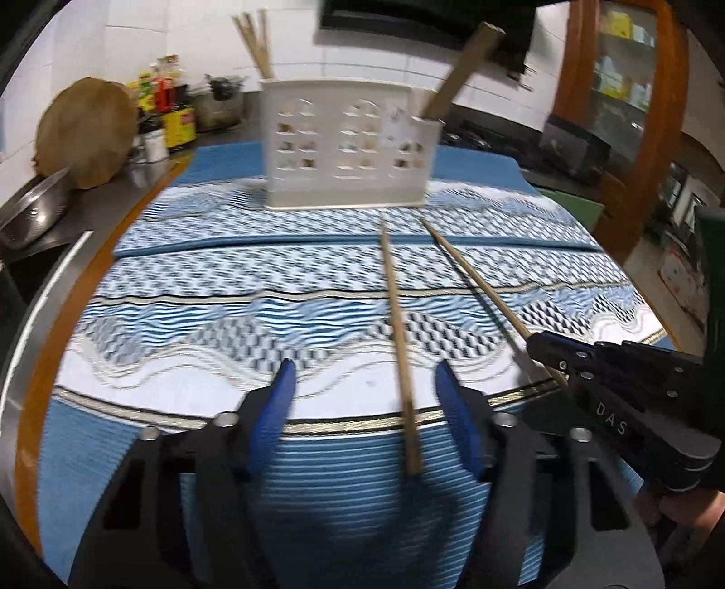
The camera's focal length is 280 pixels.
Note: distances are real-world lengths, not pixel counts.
- Kindly provide the distance between the spot at (588,171) and the spot at (442,460).
- 124.2 centimeters
- Kindly provide the distance between the spot at (429,156) and the spot at (275,336).
- 25.1 centimeters
- Kindly provide the distance between the spot at (382,267) and the spot at (277,162).
- 15.2 centimeters
- what is distance of the spot at (588,171) to the camera
- 79.0 centimeters
